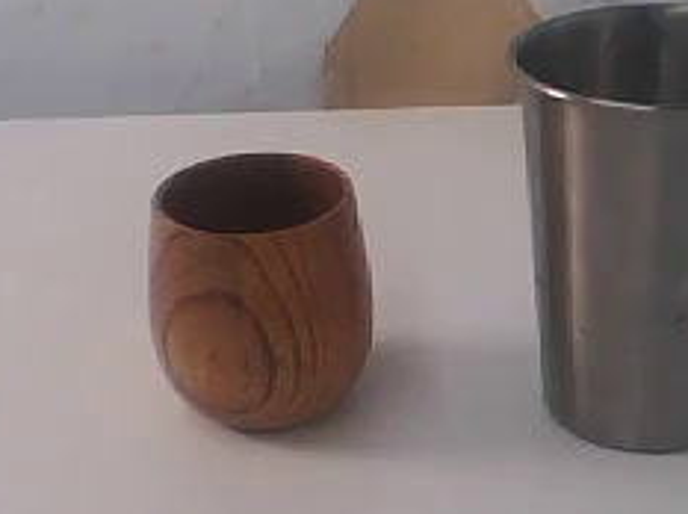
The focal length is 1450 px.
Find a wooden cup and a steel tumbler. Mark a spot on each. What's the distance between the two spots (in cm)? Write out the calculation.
Wooden cup: pixel (264, 290), depth ≈ 43.0 cm
Steel tumbler: pixel (662, 231), depth ≈ 39.8 cm
Offset in the image plane ≈ 10.8 cm
Depth offset = 43.0 - 39.8 = 3.2 cm
Distance = sqrt(offset in the image plane^2 + depth offset^2) = sqrt(10.8^2 + 3.2^2) = 11.3 cm
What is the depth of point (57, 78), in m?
0.774
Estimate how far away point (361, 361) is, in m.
0.462
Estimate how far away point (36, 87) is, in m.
0.778
